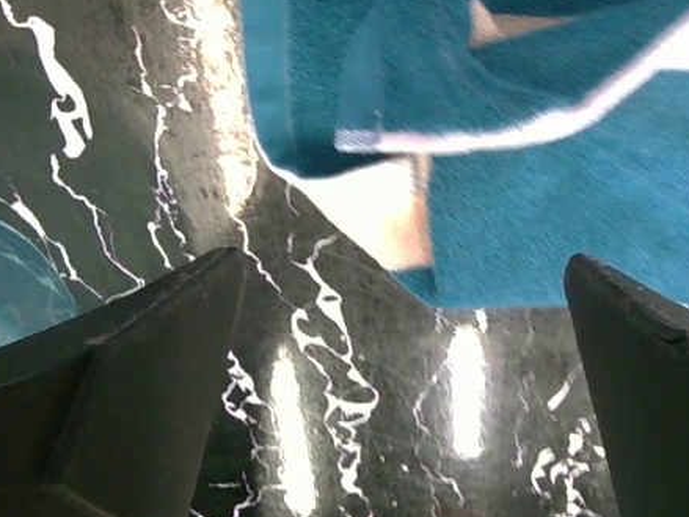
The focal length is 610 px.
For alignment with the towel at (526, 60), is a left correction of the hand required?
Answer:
no
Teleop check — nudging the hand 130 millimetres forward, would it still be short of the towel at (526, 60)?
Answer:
no
